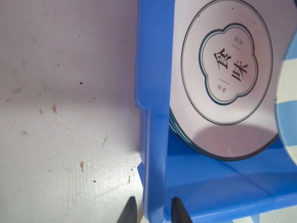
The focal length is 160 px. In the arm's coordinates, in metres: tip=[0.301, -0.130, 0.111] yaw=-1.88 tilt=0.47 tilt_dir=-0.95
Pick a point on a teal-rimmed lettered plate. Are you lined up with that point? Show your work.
Teal-rimmed lettered plate: pixel (229, 63)
Going straight down, the gripper lands at: (149, 201)
Offset right in the picture ≈ 0.113 m
Offset up in the picture ≈ 0.097 m
Picture right, in the arm's axes = (cos(yaw), sin(yaw)) = (cos(-1.88), sin(-1.88)) = (-0.304, -0.953)
Picture up, in the arm's axes = (-sin(yaw), cos(yaw)) = (0.953, -0.304)
Move = offset right × picture right + offset up × picture up = 0.113 × (-0.304, -0.953) + 0.097 × (0.953, -0.304) = (0.058, -0.137) m
Target = tip + move = (0.301, -0.130) + (0.058, -0.137) = (0.359, -0.267) m
Length of the move = √(0.058² + (-0.137)²) = 0.149 m
Lined up (within 0.02 m)? 0.149 ≥ 0.02, so no
